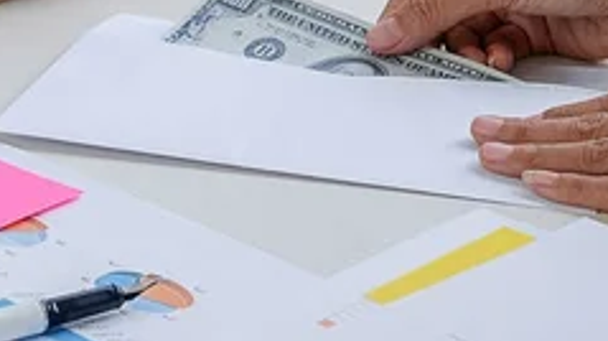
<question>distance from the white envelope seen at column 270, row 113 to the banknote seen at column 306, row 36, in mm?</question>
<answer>76 mm</answer>
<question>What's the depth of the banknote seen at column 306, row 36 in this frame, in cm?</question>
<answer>113.8 cm</answer>
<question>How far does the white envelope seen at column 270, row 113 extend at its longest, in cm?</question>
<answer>19.2 cm</answer>
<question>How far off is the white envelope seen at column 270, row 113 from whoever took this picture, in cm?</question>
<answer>106.7 cm</answer>
